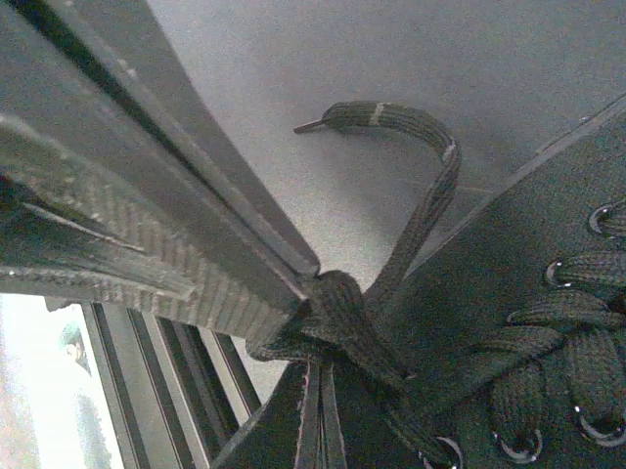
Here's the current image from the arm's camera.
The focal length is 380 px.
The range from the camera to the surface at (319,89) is 18.9 centimetres.
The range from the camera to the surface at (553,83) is 13.7 centimetres.
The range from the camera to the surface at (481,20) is 15.5 centimetres.
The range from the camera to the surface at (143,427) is 20.5 centimetres.
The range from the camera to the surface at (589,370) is 7.4 centimetres.
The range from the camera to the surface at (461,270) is 11.0 centimetres.
